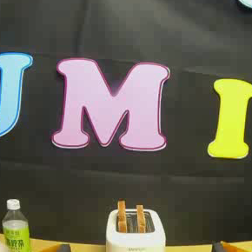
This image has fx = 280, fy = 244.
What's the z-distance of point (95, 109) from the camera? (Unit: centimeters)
84.7 centimetres

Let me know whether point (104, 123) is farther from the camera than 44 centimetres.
yes

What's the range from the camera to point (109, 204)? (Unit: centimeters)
84.6 centimetres

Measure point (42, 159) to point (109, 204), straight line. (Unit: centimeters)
25.8 centimetres

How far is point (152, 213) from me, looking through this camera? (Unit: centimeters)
65.7 centimetres

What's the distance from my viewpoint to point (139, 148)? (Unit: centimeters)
86.4 centimetres

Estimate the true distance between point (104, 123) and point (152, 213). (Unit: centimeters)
34.2 centimetres

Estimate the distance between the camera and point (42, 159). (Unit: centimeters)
82.6 centimetres

